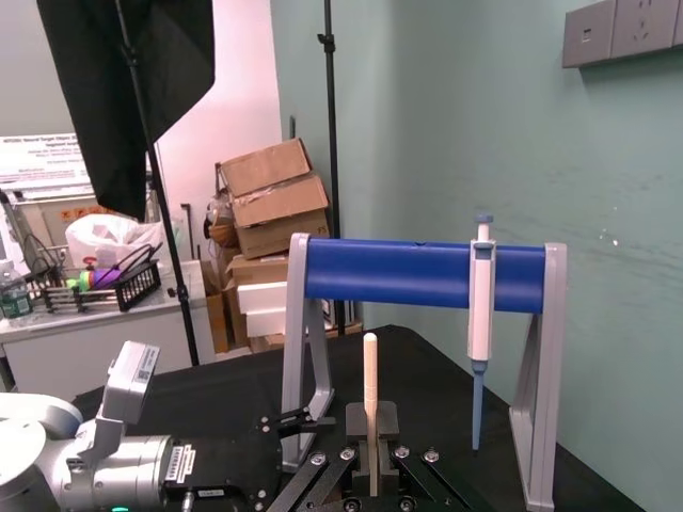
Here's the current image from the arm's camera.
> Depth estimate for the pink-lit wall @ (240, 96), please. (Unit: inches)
99.2 inches.
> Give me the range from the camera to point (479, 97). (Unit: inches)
37.9 inches.
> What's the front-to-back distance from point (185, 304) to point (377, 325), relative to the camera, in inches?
22.0 inches.
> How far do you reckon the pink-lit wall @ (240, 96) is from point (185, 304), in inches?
70.6 inches.
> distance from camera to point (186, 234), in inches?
101.4 inches.
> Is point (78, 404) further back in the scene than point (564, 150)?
No.
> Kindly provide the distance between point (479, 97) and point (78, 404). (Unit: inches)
39.0 inches.
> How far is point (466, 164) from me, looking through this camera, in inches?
41.0 inches.
